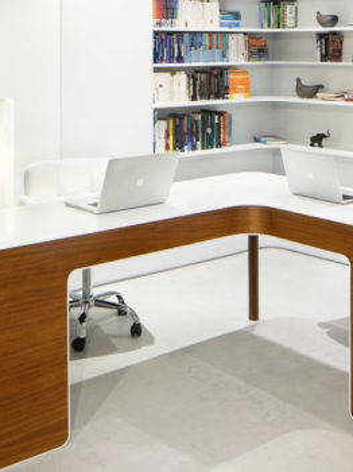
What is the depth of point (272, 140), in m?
6.35
